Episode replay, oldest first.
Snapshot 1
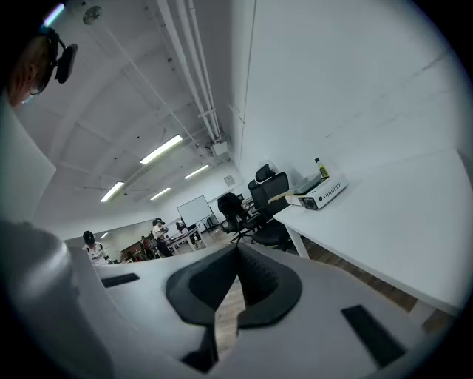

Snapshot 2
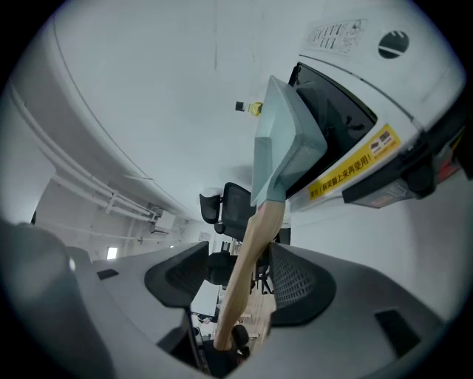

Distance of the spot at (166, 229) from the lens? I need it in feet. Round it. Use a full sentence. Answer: The camera depth at the spot at (166, 229) is 11 feet.
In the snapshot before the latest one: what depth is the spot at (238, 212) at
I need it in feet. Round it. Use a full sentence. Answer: From where the picture was taken, the spot at (238, 212) is about 8 feet away.
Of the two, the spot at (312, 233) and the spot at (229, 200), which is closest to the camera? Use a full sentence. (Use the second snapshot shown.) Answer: Between the spot at (229, 200) and the spot at (312, 233), the nearer to the camera turns out to be the spot at (312, 233).
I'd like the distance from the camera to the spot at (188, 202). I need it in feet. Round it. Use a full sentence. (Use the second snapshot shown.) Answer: The distance between the lens and the spot at (188, 202) is 7 feet.
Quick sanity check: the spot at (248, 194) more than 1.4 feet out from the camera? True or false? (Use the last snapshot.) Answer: True.
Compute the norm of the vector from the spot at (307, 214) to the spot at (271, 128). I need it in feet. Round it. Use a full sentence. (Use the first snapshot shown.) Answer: Measured in 3D, the distance from the spot at (307, 214) to the spot at (271, 128) is 4 feet.
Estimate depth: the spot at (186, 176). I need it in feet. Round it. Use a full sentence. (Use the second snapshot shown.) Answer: From the look of it, the spot at (186, 176) is 4 feet from the camera.
